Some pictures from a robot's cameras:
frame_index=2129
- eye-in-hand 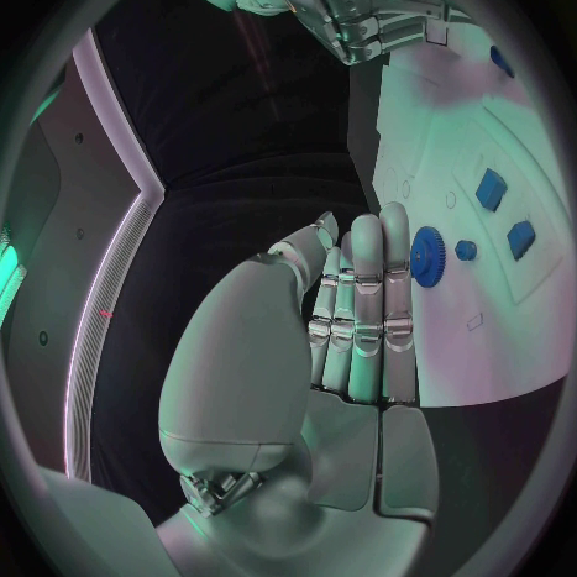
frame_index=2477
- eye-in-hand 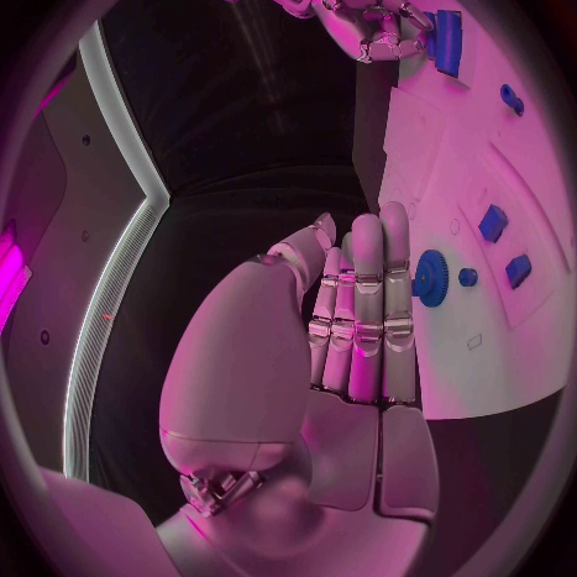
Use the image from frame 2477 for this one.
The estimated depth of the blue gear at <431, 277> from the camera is 6.4 in.
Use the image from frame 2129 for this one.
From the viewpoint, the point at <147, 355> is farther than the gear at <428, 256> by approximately 23.2 in.
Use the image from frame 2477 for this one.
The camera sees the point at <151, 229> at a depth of 45.8 in.
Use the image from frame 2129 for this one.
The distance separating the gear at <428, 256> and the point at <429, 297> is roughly 1.9 in.
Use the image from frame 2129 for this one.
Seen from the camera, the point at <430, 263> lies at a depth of 6.0 in.
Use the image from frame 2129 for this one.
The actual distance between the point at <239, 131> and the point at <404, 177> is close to 40.3 in.
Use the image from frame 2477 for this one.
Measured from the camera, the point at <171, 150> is 39.9 in away.
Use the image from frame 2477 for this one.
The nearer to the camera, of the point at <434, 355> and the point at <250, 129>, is the point at <434, 355>.
